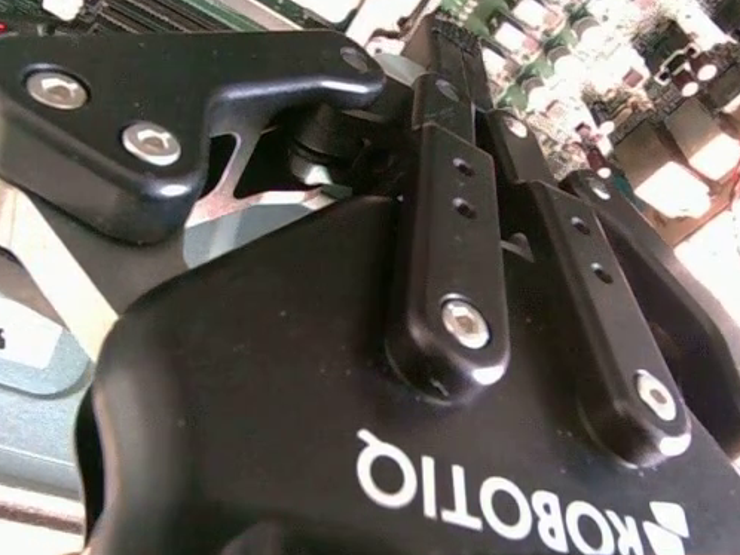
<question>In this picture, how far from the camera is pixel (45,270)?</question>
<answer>It's roughly 3 in from the lens.</answer>
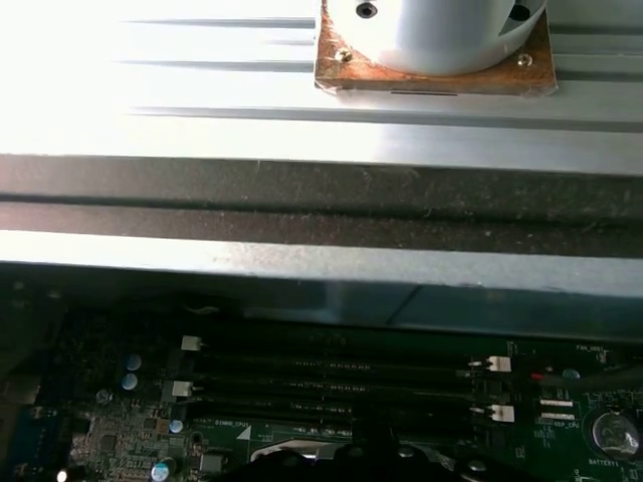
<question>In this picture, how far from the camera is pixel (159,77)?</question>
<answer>It's roughly 11 in from the lens.</answer>
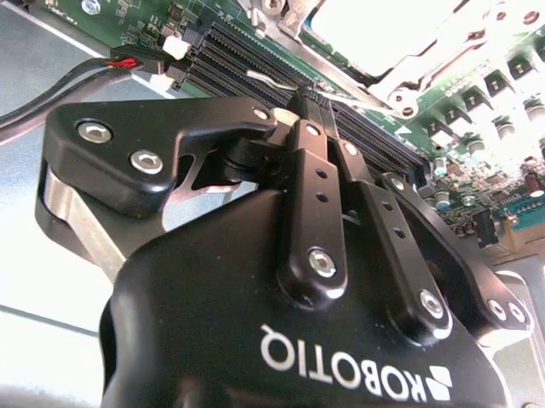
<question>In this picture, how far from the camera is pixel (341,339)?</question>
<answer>It's roughly 2 in from the lens.</answer>
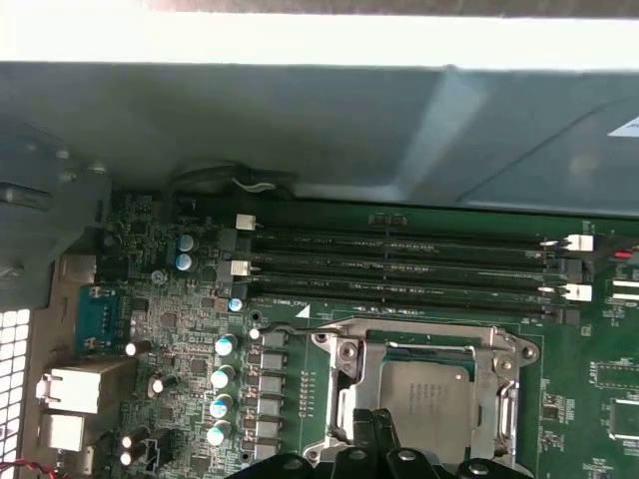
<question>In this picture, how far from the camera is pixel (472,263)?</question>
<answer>It's roughly 7 in from the lens.</answer>
